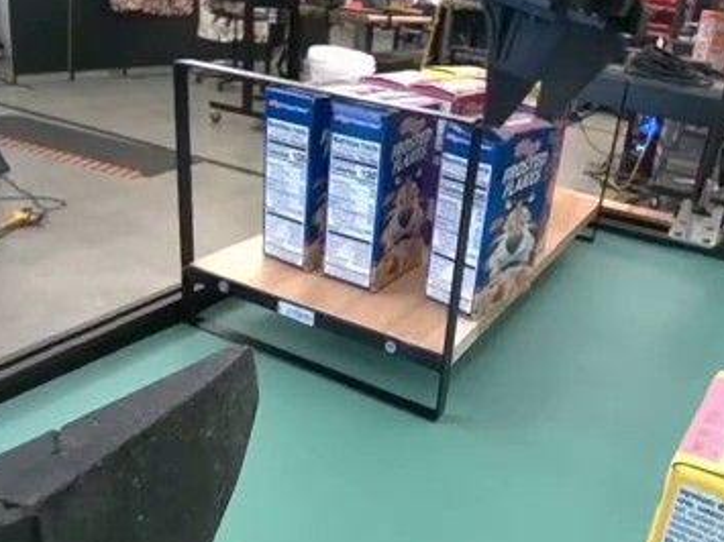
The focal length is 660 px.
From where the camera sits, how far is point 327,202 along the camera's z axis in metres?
0.441

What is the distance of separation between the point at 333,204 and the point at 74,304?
79.39 inches

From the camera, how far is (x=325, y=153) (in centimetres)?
42.8

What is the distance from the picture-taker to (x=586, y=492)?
336mm

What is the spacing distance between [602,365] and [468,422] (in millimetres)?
128

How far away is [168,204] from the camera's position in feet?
10.062

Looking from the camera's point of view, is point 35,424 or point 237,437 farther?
point 35,424

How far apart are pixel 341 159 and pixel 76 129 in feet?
13.295

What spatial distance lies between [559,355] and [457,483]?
16.3 centimetres

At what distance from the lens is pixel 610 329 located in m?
0.505

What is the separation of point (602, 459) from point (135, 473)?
1.106 ft

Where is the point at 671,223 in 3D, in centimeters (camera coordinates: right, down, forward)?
(35.9, -5.6, 72.4)

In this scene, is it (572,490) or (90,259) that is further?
(90,259)

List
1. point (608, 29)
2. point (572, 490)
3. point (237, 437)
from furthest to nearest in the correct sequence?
point (608, 29) > point (572, 490) > point (237, 437)

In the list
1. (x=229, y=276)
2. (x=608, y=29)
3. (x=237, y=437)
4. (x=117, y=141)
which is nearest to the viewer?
(x=237, y=437)

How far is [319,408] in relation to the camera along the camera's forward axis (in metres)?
0.392

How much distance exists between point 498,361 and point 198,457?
0.380 m

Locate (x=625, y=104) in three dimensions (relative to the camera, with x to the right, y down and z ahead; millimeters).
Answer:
(447, -283, 1070)

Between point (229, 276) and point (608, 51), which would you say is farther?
point (229, 276)

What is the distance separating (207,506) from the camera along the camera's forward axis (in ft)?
0.307

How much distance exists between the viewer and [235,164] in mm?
3540

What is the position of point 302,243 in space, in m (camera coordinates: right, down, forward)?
(-0.038, -0.019, 0.450)

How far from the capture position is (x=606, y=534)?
308mm
